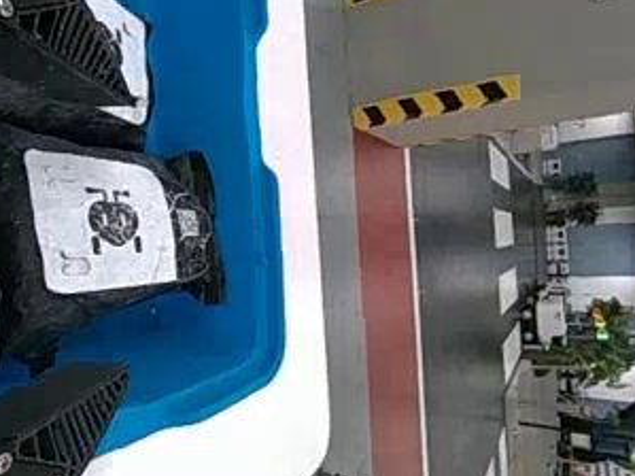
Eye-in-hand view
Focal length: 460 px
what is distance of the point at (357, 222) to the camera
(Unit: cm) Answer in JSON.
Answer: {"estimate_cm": 236}
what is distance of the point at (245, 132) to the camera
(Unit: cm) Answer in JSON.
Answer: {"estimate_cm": 26}
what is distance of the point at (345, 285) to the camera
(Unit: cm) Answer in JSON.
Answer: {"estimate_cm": 221}
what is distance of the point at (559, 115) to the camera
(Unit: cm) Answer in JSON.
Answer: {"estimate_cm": 232}
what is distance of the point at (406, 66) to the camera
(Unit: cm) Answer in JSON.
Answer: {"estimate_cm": 221}
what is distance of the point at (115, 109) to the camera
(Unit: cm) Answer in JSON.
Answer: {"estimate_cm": 22}
